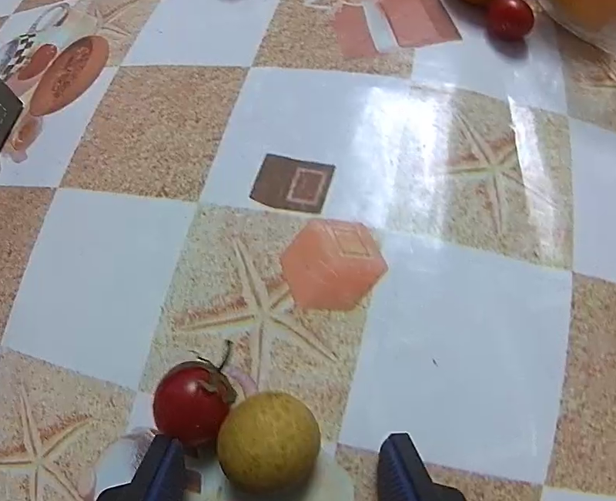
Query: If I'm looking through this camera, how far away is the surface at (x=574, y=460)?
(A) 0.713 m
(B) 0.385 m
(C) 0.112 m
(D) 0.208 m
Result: C
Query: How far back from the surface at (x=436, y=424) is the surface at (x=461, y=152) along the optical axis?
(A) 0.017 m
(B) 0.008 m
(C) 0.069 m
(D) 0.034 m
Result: D
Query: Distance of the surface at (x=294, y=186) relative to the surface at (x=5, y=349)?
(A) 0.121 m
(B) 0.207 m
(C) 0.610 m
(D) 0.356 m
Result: A
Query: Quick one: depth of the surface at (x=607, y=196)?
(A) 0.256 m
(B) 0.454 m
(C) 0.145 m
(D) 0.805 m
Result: C
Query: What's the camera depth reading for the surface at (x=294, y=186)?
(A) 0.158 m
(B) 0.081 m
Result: A
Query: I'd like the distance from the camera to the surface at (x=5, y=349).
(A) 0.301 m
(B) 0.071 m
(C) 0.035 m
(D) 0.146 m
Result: D
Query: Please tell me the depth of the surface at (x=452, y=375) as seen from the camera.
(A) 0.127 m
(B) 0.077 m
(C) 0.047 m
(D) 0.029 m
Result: A
